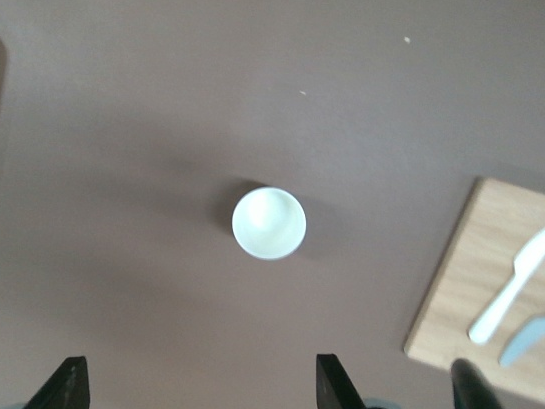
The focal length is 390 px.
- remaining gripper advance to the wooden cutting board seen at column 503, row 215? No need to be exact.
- roughly 0.28 m
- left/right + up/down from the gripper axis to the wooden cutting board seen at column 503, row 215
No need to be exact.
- right 0.33 m and up 0.03 m
